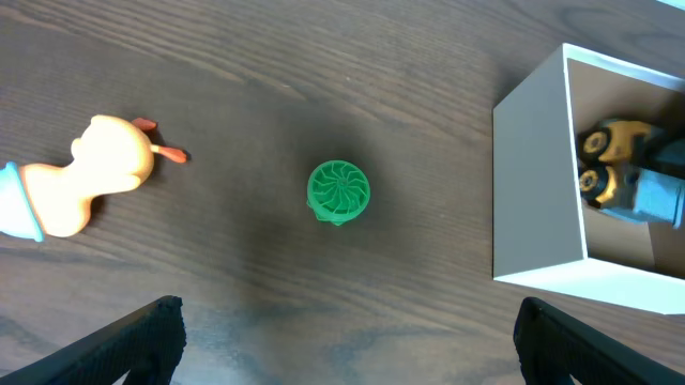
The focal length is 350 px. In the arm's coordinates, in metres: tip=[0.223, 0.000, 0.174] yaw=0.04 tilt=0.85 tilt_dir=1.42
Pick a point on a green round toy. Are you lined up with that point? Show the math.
Green round toy: pixel (338, 190)
Going straight down, the gripper lands at: (290, 324)
Error right in the picture ≈ 0.030 m
Error up in the picture ≈ 0.101 m
Picture right, in the arm's axes = (cos(yaw), sin(yaw)) = (cos(0.04), sin(0.04)) = (0.999, 0.040)
Picture up, in the arm's axes = (-sin(yaw), cos(yaw)) = (-0.040, 0.999)
Move = error right * picture right + error up * picture up = 0.030 * (0.999, 0.040) + 0.101 * (-0.040, 0.999) = (0.026, 0.102) m
Target = tip + move = (0.223, 0.000) + (0.026, 0.102) = (0.249, 0.102) m
Distance to move = sqrt(0.026^2 + 0.102^2) = 0.105 m
Lined up (within 0.02 m)? 0.105 >= 0.02, so no
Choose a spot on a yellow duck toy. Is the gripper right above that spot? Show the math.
Yellow duck toy: pixel (48, 193)
Going straight down, the gripper lands at: (290, 324)
Error right in the picture ≈ -0.166 m
Error up in the picture ≈ 0.078 m
Picture right, in the arm's axes = (cos(yaw), sin(yaw)) = (cos(0.04), sin(0.04)) = (0.999, 0.040)
Picture up, in the arm's axes = (-sin(yaw), cos(yaw)) = (-0.040, 0.999)
Move = error right * picture right + error up * picture up = -0.166 * (0.999, 0.040) + 0.078 * (-0.040, 0.999) = (-0.169, 0.071) m
Target = tip + move = (0.223, 0.000) + (-0.169, 0.071) = (0.054, 0.071) m
Distance to move = sqrt((-0.169)^2 + 0.071^2) = 0.183 m
Lined up (within 0.02 m)? 0.183 >= 0.02, so no
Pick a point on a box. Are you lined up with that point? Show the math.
Box: pixel (572, 251)
Going straight down, the gripper lands at: (290, 324)
Error right in the picture ≈ 0.181 m
Error up in the picture ≈ 0.046 m
Picture right, in the arm's axes = (cos(yaw), sin(yaw)) = (cos(0.04), sin(0.04)) = (0.999, 0.040)
Picture up, in the arm's axes = (-sin(yaw), cos(yaw)) = (-0.040, 0.999)
Move = error right * picture right + error up * picture up = 0.181 * (0.999, 0.040) + 0.046 * (-0.040, 0.999) = (0.179, 0.053) m
Target = tip + move = (0.223, 0.000) + (0.179, 0.053) = (0.402, 0.053) m
Distance to move = sqrt(0.179^2 + 0.053^2) = 0.187 m
Lined up (within 0.02 m)? 0.187 >= 0.02, so no
